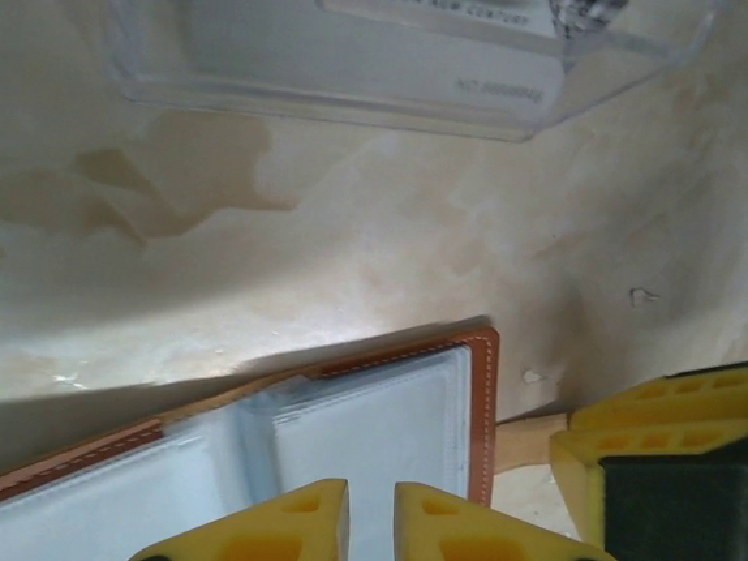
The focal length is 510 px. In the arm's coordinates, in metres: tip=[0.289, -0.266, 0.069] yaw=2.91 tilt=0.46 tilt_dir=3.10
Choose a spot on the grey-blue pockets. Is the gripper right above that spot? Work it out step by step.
Grey-blue pockets: pixel (365, 432)
Spot straight below the gripper: (297, 398)
Offset right in the image ≈ 0.019 m
Offset up in the image ≈ -0.015 m
Image right, in the arm's axes = (cos(yaw), sin(yaw)) = (cos(2.91), sin(2.91)) = (-0.973, 0.230)
Image up, in the arm's axes = (-sin(yaw), cos(yaw)) = (-0.230, -0.973)
Move = offset right · image right + offset up · image up = 0.019 · (-0.973, 0.230) + (-0.015) · (-0.230, -0.973) = (-0.015, 0.019) m
Goal = tip + move = (0.289, -0.266) + (-0.015, 0.019) = (0.274, -0.247) m
Distance to move = √((-0.015)² + 0.019²) = 0.024 m
Lined up (within 0.02 m)? 0.024 ≥ 0.02, so no
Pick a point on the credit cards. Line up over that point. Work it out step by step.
Credit cards: pixel (442, 59)
Spot straight below the gripper: (297, 398)
Offset right in the image ≈ 0.044 m
Offset up in the image ≈ 0.079 m
Image right, in the arm's axes = (cos(yaw), sin(yaw)) = (cos(2.91), sin(2.91)) = (-0.973, 0.230)
Image up, in the arm's axes = (-sin(yaw), cos(yaw)) = (-0.230, -0.973)
Move = offset right · image right + offset up · image up = 0.044 · (-0.973, 0.230) + 0.079 · (-0.230, -0.973) = (-0.061, -0.067) m
Goal = tip + move = (0.289, -0.266) + (-0.061, -0.067) = (0.228, -0.333) m
Distance to move = √((-0.061)² + (-0.067)²) = 0.091 m
Lined up before the move (within 0.02 m)? 0.091 ≥ 0.02, so no
